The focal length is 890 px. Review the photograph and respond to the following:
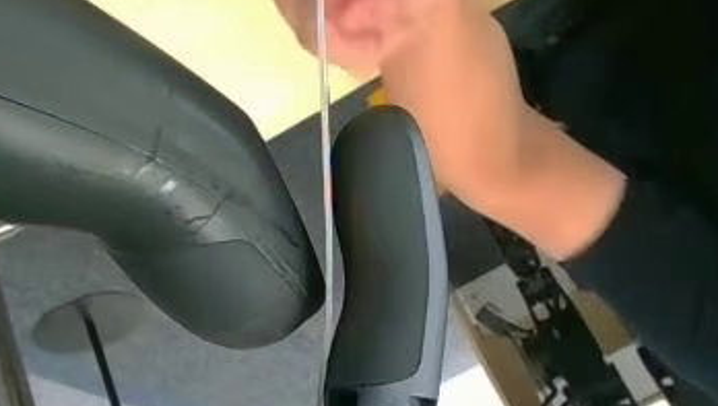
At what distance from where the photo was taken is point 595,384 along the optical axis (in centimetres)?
187.1

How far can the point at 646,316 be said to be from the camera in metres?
0.73

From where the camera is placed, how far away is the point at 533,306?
207.3 centimetres

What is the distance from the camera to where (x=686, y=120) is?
782mm

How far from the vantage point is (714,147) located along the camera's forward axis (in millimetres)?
757

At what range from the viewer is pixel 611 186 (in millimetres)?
710

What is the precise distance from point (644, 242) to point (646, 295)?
4.5 cm

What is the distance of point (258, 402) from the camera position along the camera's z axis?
3296mm

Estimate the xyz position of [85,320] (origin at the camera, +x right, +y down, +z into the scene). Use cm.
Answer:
(-71.9, 30.9, 228.9)

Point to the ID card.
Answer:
(329,167)

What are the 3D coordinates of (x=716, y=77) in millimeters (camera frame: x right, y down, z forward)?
(296, -102, 769)

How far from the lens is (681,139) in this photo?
783mm
